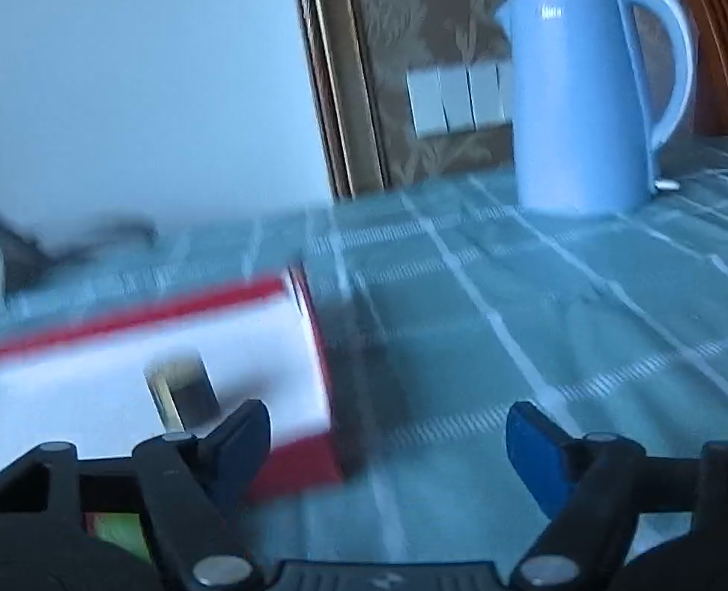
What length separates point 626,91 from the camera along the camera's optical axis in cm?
47.4

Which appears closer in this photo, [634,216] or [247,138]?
[634,216]

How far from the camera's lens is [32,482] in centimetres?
7.7

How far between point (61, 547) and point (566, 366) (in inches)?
11.01

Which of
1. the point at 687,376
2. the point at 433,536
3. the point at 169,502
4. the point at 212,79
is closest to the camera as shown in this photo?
the point at 169,502

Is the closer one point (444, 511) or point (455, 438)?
point (444, 511)

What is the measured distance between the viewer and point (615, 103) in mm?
476

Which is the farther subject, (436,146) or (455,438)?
(436,146)

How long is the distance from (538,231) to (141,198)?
60.4 centimetres

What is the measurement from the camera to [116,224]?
2.286 feet

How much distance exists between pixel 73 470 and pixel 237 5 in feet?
2.607

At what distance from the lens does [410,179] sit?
2.635 ft

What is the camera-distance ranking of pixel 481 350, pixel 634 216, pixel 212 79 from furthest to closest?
pixel 212 79 → pixel 634 216 → pixel 481 350

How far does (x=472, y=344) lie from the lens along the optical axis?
13.27 inches

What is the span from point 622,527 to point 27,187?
953 mm

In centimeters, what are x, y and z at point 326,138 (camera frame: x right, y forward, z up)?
(-5.4, 75.9, 21.9)

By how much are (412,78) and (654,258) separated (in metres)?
0.477

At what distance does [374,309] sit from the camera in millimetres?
408

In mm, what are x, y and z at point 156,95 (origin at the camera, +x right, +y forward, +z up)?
(-312, 760, 296)

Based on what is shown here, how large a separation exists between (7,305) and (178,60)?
42.7 cm

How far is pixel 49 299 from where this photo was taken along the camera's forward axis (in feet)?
1.864

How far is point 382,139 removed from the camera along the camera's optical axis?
774 millimetres

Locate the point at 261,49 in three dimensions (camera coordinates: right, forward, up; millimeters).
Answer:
(-152, 748, 355)
